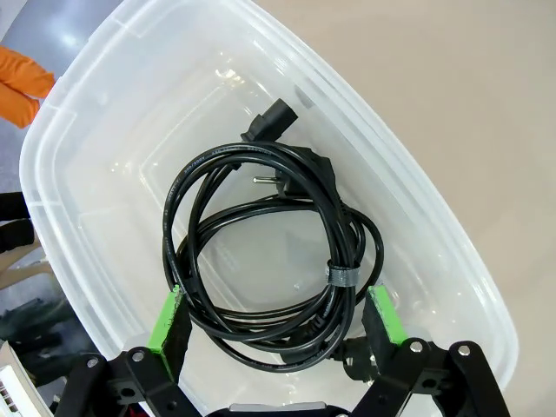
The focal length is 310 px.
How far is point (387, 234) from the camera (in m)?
0.240
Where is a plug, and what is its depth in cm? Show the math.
Pixel: (269, 125)
Edge pixels: (257, 114), (279, 137)
Apparent size = sqrt((279 - 257)**2 + (137 - 114)**2) = 32 px
Actual size ~ 2.3 cm
Distance from the camera = focal length * actual size / apparent size = 310 * 2.3 / 32 = 22.3 cm
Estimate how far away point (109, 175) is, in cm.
27.6
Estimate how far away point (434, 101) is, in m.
0.225
